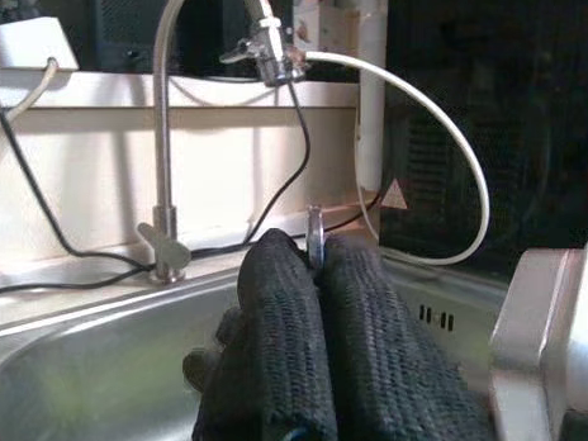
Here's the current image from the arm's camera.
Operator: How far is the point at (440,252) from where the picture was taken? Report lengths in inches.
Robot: 27.0 in
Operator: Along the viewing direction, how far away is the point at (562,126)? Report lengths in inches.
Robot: 22.0 in
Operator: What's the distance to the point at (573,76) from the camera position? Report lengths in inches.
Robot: 21.3 in
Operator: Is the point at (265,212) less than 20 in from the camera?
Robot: no
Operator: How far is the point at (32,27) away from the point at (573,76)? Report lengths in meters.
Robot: 0.540 m
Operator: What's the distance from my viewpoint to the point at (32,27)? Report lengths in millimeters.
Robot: 469 mm
